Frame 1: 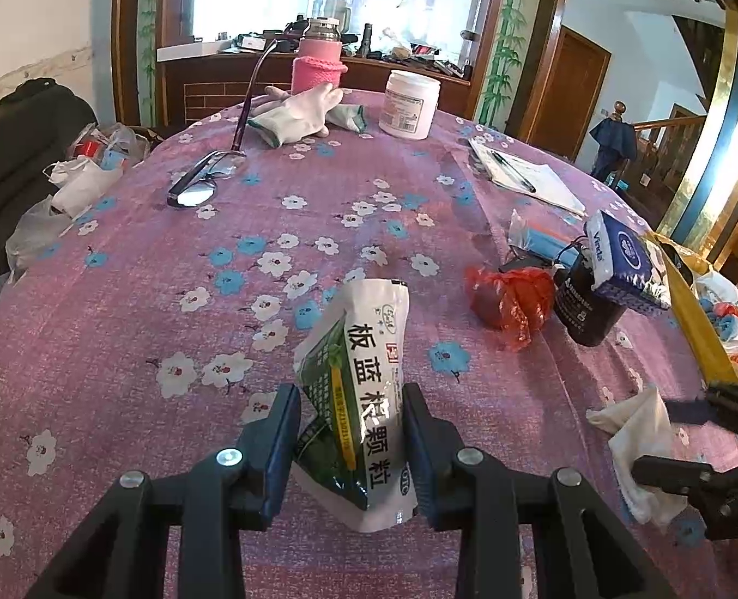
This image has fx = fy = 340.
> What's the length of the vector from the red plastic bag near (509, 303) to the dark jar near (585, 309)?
0.071 m
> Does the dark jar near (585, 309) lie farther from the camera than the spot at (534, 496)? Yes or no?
Yes
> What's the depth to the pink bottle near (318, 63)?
0.412 m
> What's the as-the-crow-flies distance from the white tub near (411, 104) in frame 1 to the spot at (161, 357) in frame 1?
0.481 m
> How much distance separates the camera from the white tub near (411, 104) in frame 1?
0.451 m
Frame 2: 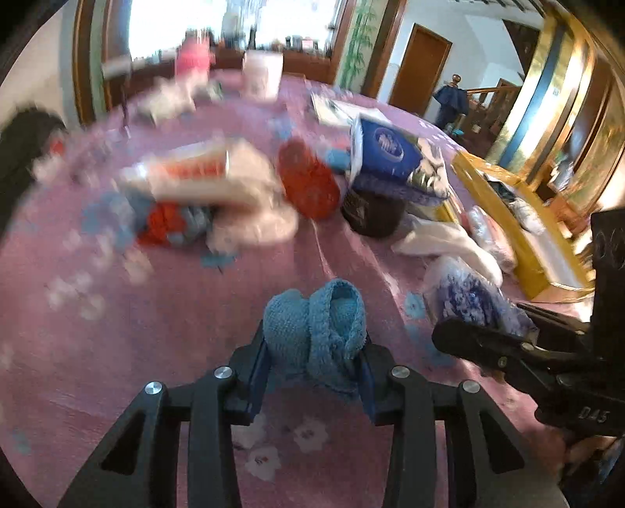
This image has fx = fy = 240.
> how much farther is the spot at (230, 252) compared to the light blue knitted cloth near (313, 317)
0.063 m
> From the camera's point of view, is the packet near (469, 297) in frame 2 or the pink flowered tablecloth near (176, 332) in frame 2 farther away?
The pink flowered tablecloth
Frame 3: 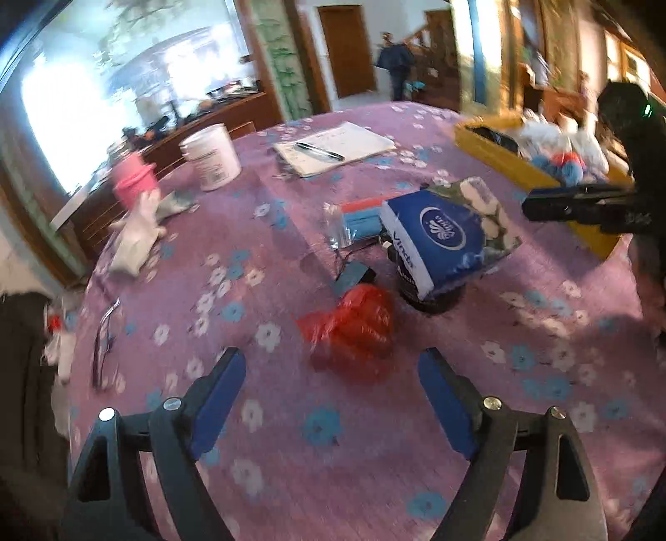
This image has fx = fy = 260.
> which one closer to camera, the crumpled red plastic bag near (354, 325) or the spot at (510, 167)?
The crumpled red plastic bag near (354, 325)
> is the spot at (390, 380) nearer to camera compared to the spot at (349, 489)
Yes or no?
No
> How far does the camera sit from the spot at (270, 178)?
0.375 m
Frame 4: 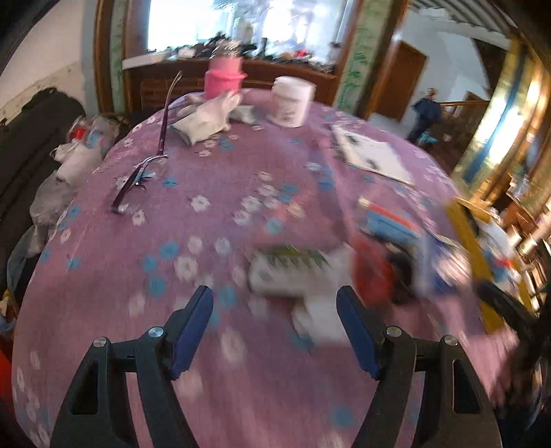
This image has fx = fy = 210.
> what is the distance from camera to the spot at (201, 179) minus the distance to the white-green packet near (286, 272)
0.084 m
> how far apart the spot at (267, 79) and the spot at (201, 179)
0.929 m
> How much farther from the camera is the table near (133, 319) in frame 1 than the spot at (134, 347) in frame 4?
0.098 m
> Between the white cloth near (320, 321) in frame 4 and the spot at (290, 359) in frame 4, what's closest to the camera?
The spot at (290, 359) in frame 4
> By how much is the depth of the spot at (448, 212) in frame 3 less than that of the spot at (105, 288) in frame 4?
0.032 m
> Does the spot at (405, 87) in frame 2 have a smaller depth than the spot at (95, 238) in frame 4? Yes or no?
No
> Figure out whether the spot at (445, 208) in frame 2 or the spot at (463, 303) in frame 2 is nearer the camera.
The spot at (463, 303) in frame 2
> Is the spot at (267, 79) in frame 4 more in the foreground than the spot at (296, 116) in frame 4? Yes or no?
No
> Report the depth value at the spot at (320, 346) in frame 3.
0.153 m
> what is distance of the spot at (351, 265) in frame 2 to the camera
0.179 m
